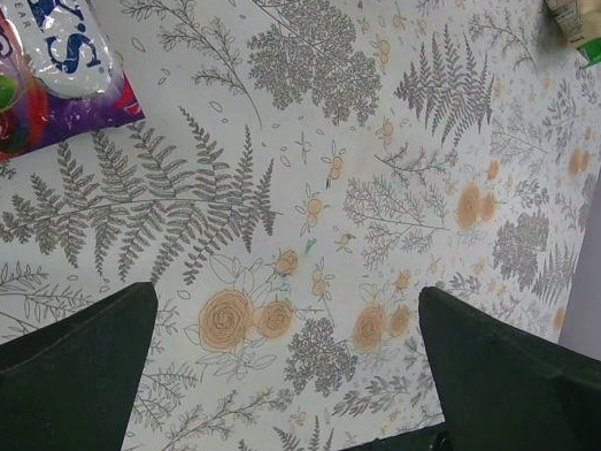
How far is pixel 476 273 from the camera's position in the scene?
49.0 centimetres

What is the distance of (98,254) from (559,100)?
0.57 metres

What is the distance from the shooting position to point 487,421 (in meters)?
0.10

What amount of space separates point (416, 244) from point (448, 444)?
10.42 inches

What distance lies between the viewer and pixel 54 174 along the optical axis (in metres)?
0.20

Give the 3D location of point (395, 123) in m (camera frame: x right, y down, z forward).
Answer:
(0.076, -0.081, 0.362)

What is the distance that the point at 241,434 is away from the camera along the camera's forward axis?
0.30 meters

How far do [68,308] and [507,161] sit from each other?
454 millimetres

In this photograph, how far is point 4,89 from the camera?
0.17 metres

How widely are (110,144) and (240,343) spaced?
0.15m

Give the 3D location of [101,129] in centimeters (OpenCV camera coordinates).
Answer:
(-9.6, -4.6, 21.6)

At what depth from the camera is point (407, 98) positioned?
1.202 feet

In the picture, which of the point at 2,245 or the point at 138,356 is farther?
the point at 2,245

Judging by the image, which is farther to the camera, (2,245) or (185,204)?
(185,204)

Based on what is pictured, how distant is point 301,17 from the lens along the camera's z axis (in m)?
0.28

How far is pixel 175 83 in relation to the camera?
0.778ft

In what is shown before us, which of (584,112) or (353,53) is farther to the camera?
(584,112)
